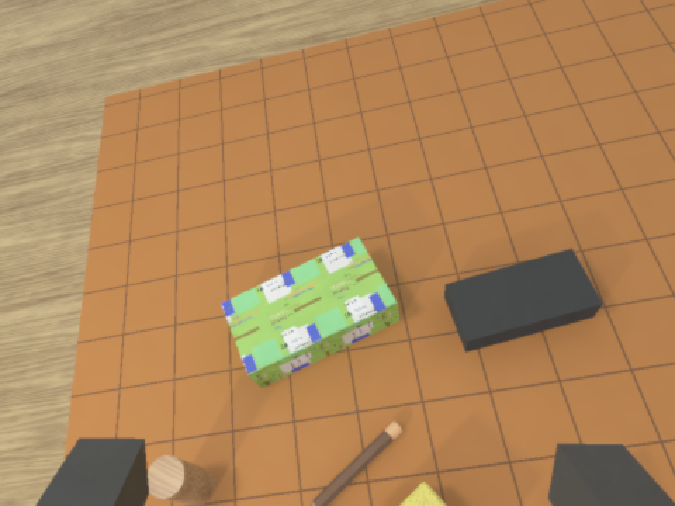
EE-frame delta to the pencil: right by 30 mm; down by 194 mm; forward by 246 mm
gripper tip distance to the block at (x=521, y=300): 347 mm
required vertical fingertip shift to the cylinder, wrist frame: down by 184 mm
